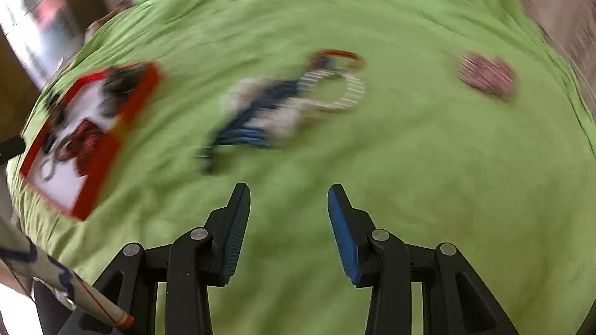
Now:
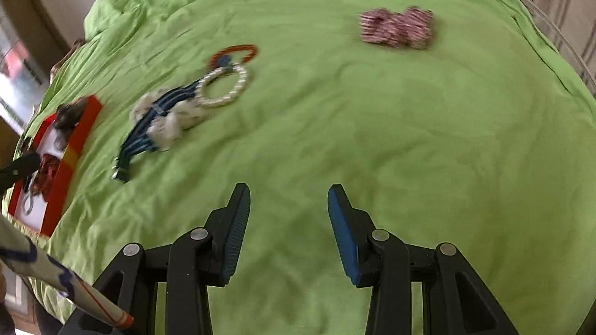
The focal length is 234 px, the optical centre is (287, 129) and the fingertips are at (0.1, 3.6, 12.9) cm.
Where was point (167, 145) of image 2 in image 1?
[278, 143]
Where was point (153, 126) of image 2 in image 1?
[267, 120]
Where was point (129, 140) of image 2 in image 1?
[229, 129]
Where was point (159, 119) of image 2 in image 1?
[270, 112]
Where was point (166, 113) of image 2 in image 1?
[275, 107]
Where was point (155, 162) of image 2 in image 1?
[256, 159]
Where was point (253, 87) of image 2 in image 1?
[369, 100]
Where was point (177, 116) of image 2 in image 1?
[296, 115]
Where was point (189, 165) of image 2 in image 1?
[310, 171]
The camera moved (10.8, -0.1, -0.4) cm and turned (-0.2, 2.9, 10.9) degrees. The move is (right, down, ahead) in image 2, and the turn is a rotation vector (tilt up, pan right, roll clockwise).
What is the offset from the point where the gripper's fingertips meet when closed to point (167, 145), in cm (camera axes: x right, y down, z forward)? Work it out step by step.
In image 1: (278, 143)
Lens distortion: too large to triangulate
Depth by eye: about 22.2 cm
Right of the camera: about -12.6 cm
Down from the camera: about 1.7 cm
From the fingertips = (right, down, depth) - fingertips = (-12.6, 1.7, 22.2) - (0.1, 3.6, 12.9) = (-12.7, -1.9, 9.3) cm
If I closed now, would that point be between the fingertips? no
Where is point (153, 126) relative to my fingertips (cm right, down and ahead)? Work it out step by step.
In image 1: (267, 120)
Lens distortion: too large to triangulate
Depth by eye: about 21.9 cm
Right of the camera: about -14.2 cm
Down from the camera: about -0.2 cm
From the fingertips = (right, down, depth) - fingertips = (-14.2, -0.2, 21.9) - (0.1, 3.6, 12.9) = (-14.3, -3.8, 9.0) cm
If I closed now, would that point be between the fingertips? no
